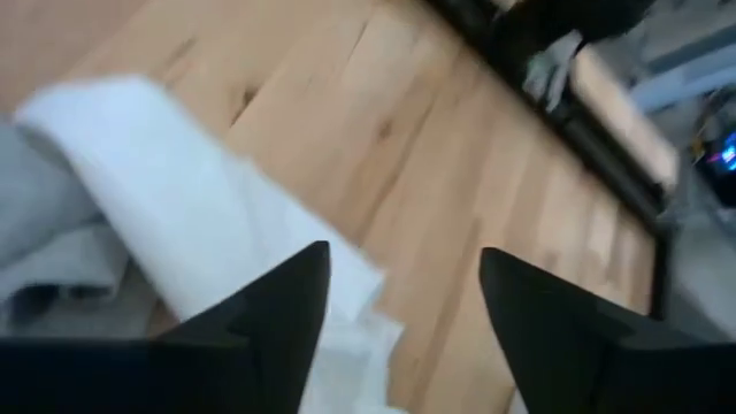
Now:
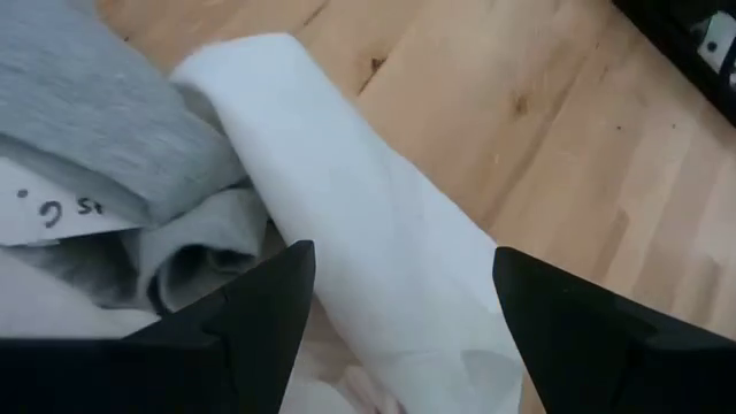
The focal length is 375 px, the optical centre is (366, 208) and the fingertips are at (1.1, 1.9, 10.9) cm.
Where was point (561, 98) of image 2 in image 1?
[421, 122]
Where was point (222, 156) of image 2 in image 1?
[67, 193]
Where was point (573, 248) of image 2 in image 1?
[439, 251]
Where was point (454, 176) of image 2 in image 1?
[329, 197]
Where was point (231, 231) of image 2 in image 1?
[84, 266]
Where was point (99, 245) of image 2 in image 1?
out of view
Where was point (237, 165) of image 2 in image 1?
[87, 201]
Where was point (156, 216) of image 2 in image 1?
out of view
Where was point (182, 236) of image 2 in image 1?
[26, 274]
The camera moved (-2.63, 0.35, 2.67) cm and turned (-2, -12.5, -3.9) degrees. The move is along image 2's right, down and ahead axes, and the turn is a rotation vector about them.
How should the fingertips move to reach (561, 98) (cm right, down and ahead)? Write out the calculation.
In image 1: (421, 122)
Lens distortion: small
With the camera's turn undone = (421, 122) rotated by (2, 12.5, 3.9) degrees = (516, 110)
Shift in x = 516 - 561 = -45 px
Pixels from centre = 516 - 366 = 150 px
Depth = (focal length × move right - pixels from centre × move ahead) / shift = (375 × (-2.63) - 150 × 2.67) / (-45) = (-986.25 - 400.5) / (-45) = -1386.75 / (-45) = 30.8 cm
Right of the camera ≈ 16.2 cm
Down from the camera ≈ -9.2 cm
From the fingertips = (right, down, depth) - fingertips = (16.2, -9.2, 30.8) - (1.1, 1.9, 10.9) = (15.1, -11.1, 19.9) cm
Between the fingers? no
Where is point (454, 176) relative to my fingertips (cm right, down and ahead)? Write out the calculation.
In image 1: (329, 197)
Lens distortion: small
With the camera's turn undone = (329, 197) rotated by (2, 12.5, 3.9) degrees = (412, 184)
Shift in x = 412 - 454 = -42 px
Pixels from centre = 412 - 366 = 46 px
Depth = (focal length × move right - pixels from centre × move ahead) / shift = (375 × (-2.63) - 46 × 2.67) / (-42) = (-986.25 - 122.82) / (-42) = -1109.07 / (-42) = 26.4 cm
Right of the camera = (x - centre x) × depth / focal length = (454 - 366) × 26.4 / 375 = 6.2 cm
Down from the camera = (y - centre y) × depth / focal length = (176 - 208) × 26.4 / 375 = -2.3 cm
From the fingertips = (right, down, depth) - fingertips = (6.2, -2.3, 26.4) - (1.1, 1.9, 10.9) = (5.1, -4.2, 15.5) cm
Between the fingers? no
